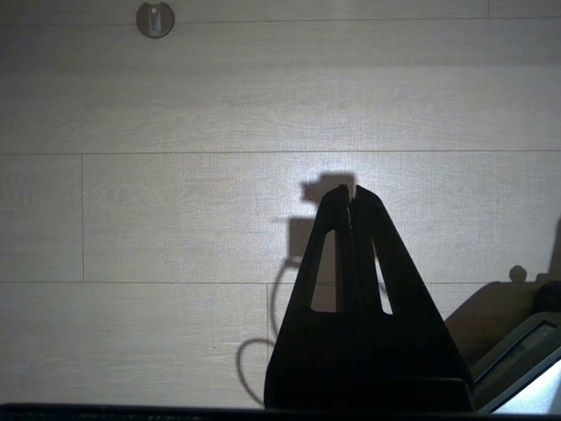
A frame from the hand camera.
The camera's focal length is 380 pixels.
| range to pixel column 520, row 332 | 36.4 cm |
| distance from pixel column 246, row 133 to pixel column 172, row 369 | 38.0 cm |
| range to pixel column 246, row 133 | 58.1 cm |
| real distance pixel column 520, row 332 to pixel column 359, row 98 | 37.5 cm |
